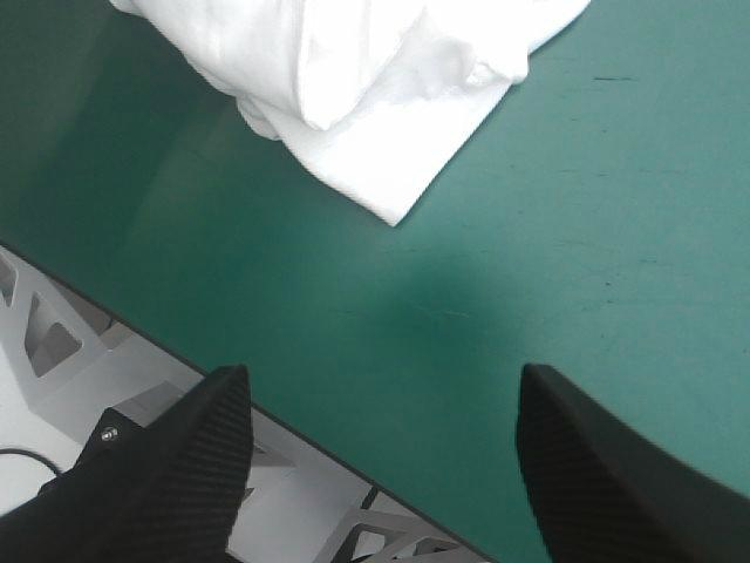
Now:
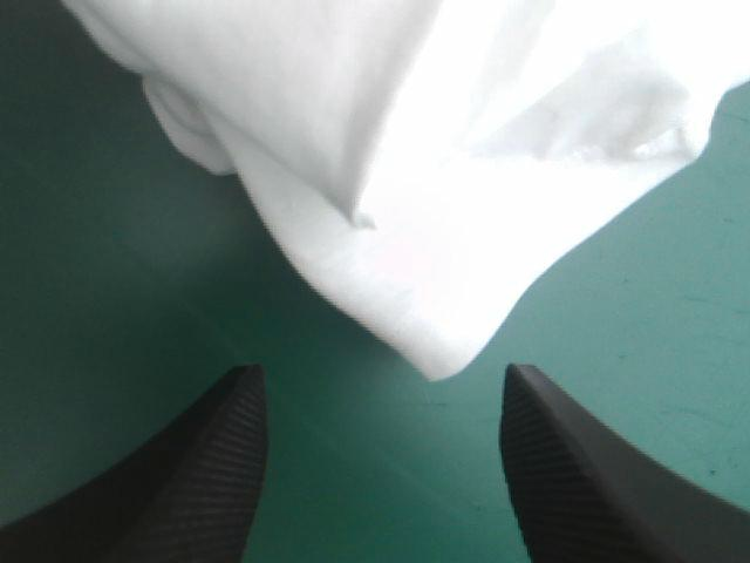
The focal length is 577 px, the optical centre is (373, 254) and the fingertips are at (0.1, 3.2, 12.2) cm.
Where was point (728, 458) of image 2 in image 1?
[617, 273]
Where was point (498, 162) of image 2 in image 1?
[405, 106]
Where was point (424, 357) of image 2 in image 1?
[383, 211]
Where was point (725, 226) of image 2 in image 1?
[573, 123]
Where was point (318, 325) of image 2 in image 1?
[330, 207]
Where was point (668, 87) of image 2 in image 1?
[460, 44]
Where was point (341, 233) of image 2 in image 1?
[320, 144]
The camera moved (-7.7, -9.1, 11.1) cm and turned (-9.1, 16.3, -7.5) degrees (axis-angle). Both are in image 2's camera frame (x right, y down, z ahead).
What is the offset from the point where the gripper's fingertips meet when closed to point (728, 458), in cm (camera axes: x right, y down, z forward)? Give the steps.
Same point in image 1: (617, 273)
Lens distortion: small
Without the rotation = (617, 273) rotated by (9.1, -16.3, 7.5) degrees = (442, 202)
Disparity in x = 442 - 728 = -286 px
Pixels from centre = 442 - 373 = 69 px
Depth = (focal length * move right - pixels from centre * move ahead) / disparity = (577 * (-7.7) - 69 * 11.1) / (-286) = (-4442.9 - 765.9) / (-286) = -5208.8 / (-286) = 18.2 cm
Right of the camera ~ 11.0 cm
Down from the camera ~ 6.4 cm
From the fingertips = (right, down, depth) - fingertips = (11.0, 6.4, 18.2) - (0.1, 3.2, 12.2) = (10.9, 3.2, 6.0) cm
If I closed now, would that point be between the fingertips? no
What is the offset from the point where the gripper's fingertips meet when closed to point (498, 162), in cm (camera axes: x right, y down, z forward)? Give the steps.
Same point in image 1: (405, 106)
Lens distortion: small
Without the rotation = (405, 106) rotated by (9.1, -16.3, 7.5) degrees = (263, -7)
Disparity in x = 263 - 498 = -235 px
Pixels from centre = 263 - 373 = -110 px
Depth = (focal length * move right - pixels from centre * move ahead) / disparity = (577 * (-7.7) - (-110) * 11.1) / (-235) = (-4442.9 - (-1221)) / (-235) = -3221.9 / (-235) = 13.7 cm
Right of the camera = (x - centre x) * depth / focal length = (498 - 373) * 13.7 / 577 = 3.0 cm
Down from the camera = (y - centre y) * depth / focal length = (162 - 254) * 13.7 / 577 = -2.2 cm
From the fingertips = (right, down, depth) - fingertips = (3.0, -2.2, 13.7) - (0.1, 3.2, 12.2) = (2.9, -5.4, 1.5) cm
If I closed now, would that point be between the fingertips? no
